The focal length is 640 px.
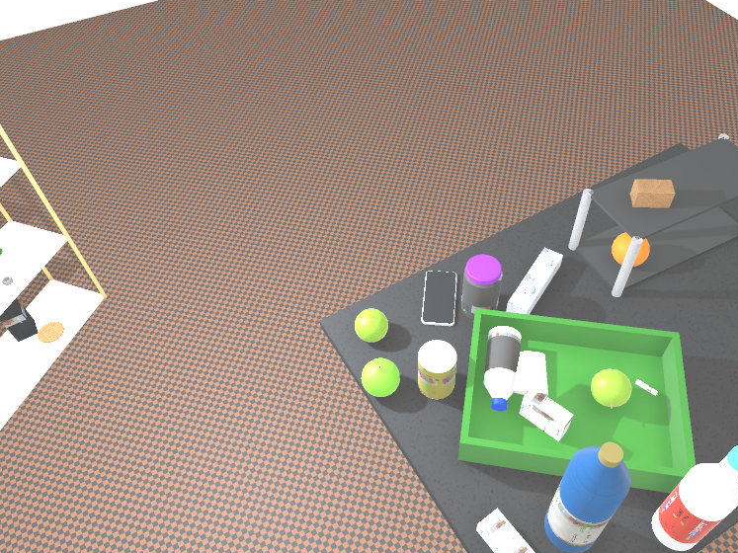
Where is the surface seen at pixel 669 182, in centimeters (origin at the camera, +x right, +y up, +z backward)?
(62.0, 19.5, -131.3)

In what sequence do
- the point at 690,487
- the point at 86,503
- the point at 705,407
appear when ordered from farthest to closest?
the point at 86,503, the point at 705,407, the point at 690,487

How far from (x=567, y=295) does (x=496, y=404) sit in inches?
13.79

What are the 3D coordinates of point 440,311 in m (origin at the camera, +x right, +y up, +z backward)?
(0.156, -0.077, -1.404)

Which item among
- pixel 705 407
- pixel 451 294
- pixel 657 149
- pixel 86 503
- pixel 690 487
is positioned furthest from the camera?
pixel 657 149

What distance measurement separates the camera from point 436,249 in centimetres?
239.6

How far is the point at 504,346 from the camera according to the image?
1.266 meters

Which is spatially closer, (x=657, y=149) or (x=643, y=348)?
(x=643, y=348)

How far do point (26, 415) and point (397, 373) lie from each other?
141.9 centimetres

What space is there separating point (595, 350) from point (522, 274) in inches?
9.58

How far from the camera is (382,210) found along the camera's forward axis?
2.540 metres

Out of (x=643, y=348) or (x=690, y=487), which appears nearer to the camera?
(x=690, y=487)

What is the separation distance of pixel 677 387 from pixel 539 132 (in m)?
1.810

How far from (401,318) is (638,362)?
1.633ft

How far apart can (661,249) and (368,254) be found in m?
1.149

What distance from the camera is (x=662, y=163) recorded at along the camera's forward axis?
4.636 feet

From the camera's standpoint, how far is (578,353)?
1322mm

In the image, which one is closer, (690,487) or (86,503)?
(690,487)

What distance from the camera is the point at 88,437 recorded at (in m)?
1.995

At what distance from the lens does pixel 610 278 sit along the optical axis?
143.2cm

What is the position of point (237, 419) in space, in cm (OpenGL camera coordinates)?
(-40.9, -44.4, -200.4)

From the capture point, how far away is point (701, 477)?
934mm

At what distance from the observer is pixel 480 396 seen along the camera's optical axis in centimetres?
127.4
